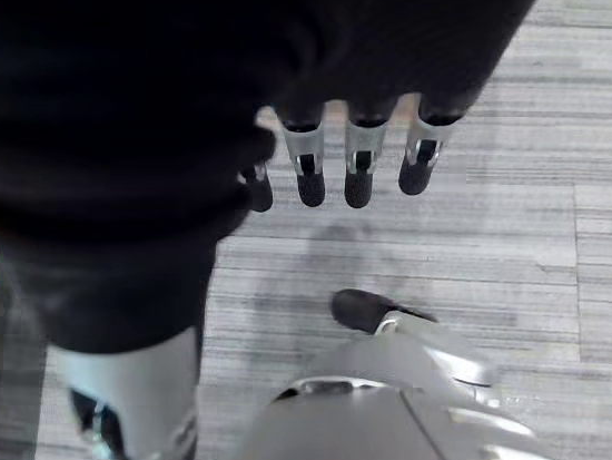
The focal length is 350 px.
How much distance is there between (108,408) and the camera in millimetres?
74

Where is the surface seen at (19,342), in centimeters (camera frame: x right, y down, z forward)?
(-54.3, 21.3, 64.5)

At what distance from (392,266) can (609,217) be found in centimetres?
37.3

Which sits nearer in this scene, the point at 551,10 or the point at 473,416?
the point at 473,416

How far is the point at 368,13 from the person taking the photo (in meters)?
0.068

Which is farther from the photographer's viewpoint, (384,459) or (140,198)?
(384,459)

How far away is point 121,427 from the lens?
0.259 ft

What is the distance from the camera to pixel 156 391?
0.259 ft

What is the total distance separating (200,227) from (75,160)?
0.021 metres

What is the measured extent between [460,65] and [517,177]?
635 mm

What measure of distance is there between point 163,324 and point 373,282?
0.569m

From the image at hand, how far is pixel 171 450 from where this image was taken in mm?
91

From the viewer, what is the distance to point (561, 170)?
2.030 ft

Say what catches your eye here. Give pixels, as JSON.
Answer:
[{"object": "grey carpet floor", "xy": [591, 201]}]

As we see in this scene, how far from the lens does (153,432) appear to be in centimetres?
8.5

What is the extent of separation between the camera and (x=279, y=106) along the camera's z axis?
98 mm

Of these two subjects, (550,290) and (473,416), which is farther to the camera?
(550,290)

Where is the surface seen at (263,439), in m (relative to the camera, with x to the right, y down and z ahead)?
(-0.018, 0.085, 0.135)
